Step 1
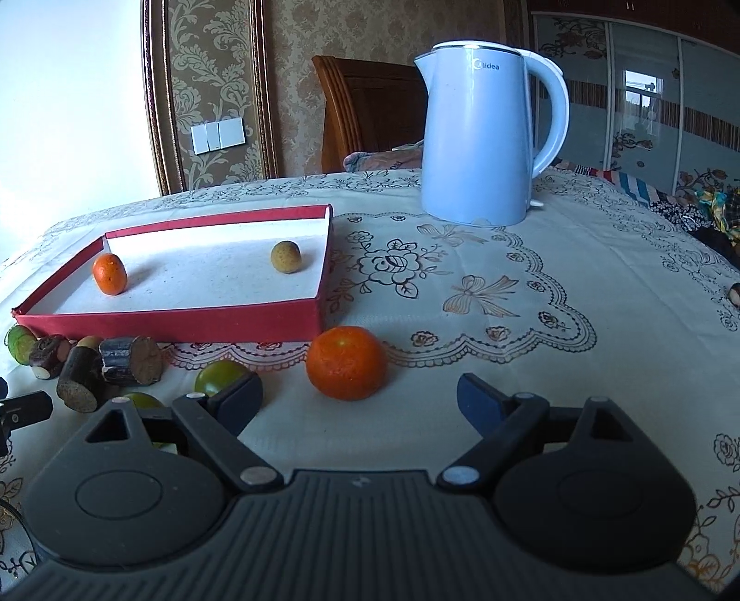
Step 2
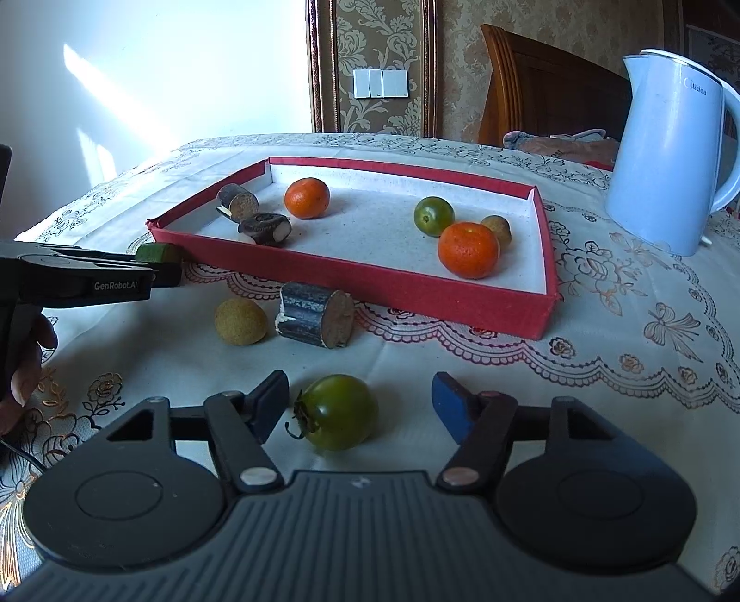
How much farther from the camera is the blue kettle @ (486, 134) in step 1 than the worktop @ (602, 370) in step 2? 19.2 centimeters.
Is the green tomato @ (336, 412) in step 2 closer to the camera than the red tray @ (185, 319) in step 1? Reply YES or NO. YES.
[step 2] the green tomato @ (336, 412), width 3.3 centimeters.
